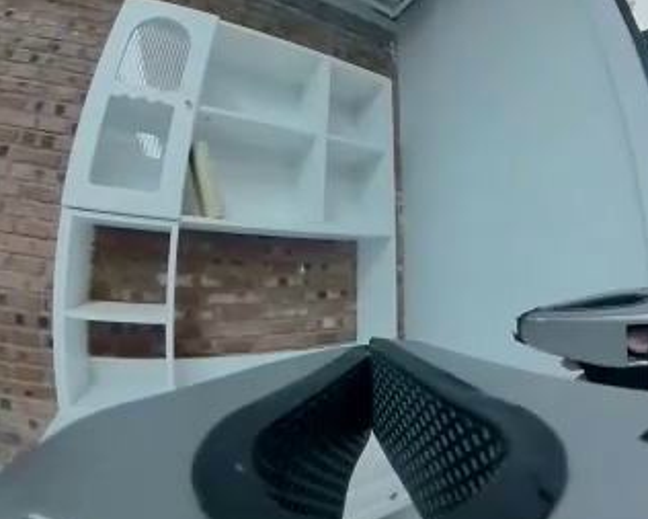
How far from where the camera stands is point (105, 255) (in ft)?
3.164

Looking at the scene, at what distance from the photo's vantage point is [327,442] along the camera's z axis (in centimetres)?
9.1

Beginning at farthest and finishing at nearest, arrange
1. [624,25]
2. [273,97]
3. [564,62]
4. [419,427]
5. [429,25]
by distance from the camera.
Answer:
[429,25], [273,97], [564,62], [624,25], [419,427]

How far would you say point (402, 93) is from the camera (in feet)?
4.832

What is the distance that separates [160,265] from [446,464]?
113.8 cm

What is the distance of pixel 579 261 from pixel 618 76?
0.586 meters

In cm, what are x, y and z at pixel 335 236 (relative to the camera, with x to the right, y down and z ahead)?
(3.9, -7.8, 109.7)

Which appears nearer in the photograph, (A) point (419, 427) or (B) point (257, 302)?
(A) point (419, 427)

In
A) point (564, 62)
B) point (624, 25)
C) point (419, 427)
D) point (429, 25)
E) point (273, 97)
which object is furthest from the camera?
point (429, 25)

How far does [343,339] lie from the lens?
1.366m

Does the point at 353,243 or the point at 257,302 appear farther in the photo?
the point at 353,243

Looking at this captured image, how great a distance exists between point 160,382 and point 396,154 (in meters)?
1.405

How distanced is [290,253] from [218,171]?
0.420 m

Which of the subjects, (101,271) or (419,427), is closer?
(419,427)

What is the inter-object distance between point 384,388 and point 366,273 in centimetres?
115.1

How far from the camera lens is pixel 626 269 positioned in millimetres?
638

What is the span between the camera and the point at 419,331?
4.656 feet

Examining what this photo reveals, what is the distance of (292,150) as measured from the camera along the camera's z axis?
1108 mm

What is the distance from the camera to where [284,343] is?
125.1 cm

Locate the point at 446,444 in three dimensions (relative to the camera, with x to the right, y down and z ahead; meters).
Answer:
(0.030, 0.049, 0.074)

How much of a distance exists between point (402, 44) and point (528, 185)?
117.7 cm

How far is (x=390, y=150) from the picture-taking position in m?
1.101

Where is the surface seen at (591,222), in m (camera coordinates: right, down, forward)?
(0.792, -0.074, 0.720)
